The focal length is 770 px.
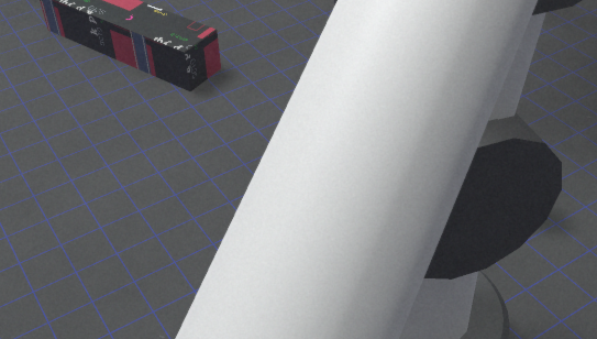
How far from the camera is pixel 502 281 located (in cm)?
51.5

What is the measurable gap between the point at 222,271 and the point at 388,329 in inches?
2.05

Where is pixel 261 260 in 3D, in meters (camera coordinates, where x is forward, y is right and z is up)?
(0.224, -0.011, -0.026)

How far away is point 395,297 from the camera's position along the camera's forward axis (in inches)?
8.99

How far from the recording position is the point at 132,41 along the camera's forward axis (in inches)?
27.04

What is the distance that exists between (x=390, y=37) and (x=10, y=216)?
1.377ft

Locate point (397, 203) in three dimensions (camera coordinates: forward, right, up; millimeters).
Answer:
(227, 29, -10)

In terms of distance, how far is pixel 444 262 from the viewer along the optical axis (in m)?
0.36

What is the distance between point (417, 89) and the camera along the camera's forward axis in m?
0.23

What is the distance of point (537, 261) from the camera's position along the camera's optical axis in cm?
52.7

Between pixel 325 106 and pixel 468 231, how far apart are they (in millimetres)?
140

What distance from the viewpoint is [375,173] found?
0.23 metres

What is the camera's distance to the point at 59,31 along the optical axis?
750mm

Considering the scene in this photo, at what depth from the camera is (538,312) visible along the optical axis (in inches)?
19.54

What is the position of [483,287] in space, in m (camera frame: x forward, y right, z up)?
(0.467, 0.110, -0.071)
